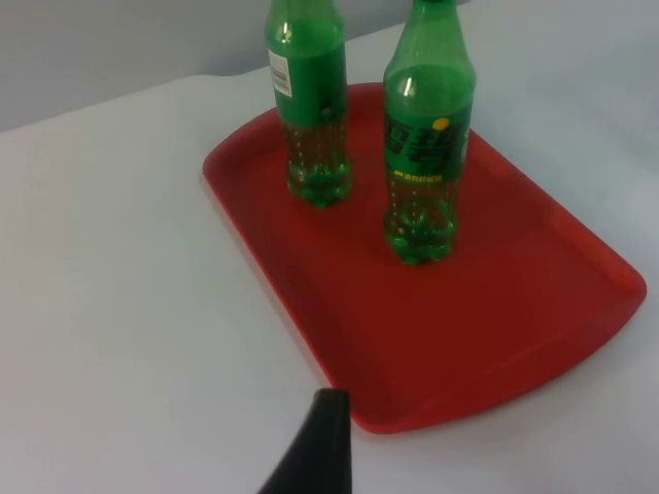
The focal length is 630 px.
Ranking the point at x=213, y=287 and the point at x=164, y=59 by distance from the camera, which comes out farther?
The point at x=164, y=59.
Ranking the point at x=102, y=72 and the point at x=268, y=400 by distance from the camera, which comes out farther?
The point at x=102, y=72.
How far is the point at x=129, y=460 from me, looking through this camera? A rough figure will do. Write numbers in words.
Seventeen inches.
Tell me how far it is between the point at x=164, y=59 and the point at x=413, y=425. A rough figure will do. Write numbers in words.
Twenty inches.
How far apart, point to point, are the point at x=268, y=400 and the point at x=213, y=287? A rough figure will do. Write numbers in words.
Five inches.
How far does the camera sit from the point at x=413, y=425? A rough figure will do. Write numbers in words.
Seventeen inches.
